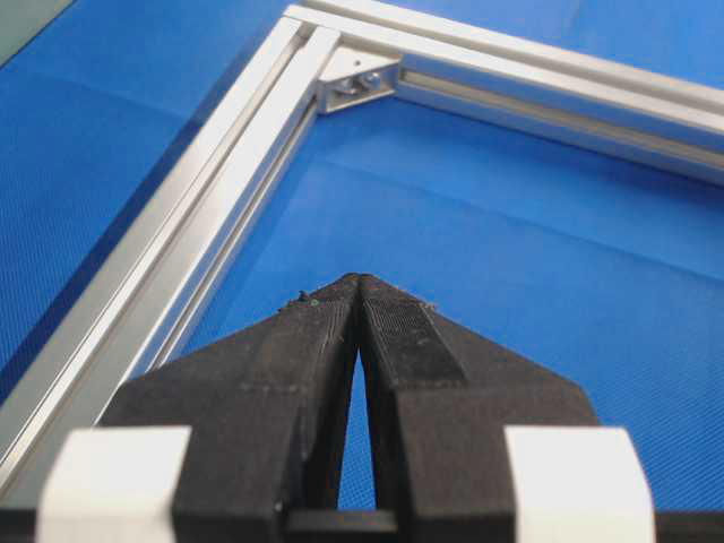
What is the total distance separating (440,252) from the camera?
0.280 meters

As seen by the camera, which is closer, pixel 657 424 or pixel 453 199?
pixel 657 424

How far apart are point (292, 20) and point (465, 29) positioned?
0.257ft

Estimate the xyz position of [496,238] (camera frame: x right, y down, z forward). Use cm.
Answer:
(5.8, -1.1, 28.6)

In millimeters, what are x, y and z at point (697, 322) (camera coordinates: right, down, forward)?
(129, 21, 267)

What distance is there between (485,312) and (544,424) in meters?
0.196

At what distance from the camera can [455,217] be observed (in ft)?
0.956

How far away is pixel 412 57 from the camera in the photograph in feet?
1.035

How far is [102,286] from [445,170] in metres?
0.151

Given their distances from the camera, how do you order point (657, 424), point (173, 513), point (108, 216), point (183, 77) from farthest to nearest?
point (183, 77)
point (108, 216)
point (657, 424)
point (173, 513)

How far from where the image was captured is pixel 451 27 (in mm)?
324

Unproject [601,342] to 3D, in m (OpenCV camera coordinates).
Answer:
(0.090, 0.027, 0.258)

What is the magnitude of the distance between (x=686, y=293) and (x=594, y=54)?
152 mm

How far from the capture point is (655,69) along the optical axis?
367mm

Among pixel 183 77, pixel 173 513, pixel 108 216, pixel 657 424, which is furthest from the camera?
pixel 183 77

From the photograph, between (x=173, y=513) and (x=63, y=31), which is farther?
(x=63, y=31)

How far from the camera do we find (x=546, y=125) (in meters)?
0.314

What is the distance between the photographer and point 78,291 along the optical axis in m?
0.262

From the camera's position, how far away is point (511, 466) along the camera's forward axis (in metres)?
0.065

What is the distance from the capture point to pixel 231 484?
0.063m

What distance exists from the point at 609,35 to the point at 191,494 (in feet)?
1.250

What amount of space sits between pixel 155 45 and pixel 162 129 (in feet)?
0.202

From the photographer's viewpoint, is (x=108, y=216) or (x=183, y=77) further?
(x=183, y=77)
